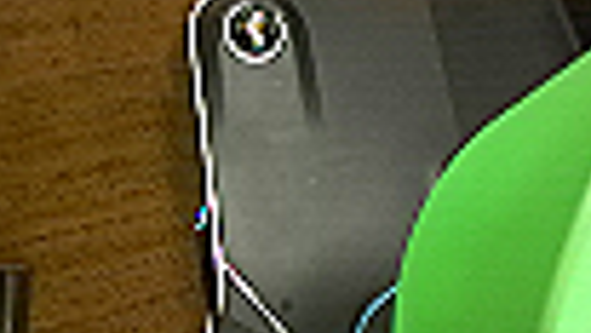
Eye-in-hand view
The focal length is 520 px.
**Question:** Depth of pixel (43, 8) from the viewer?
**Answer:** 64.8 cm

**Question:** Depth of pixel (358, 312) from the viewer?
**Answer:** 42.1 cm

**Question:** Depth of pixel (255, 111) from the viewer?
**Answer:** 46.2 cm

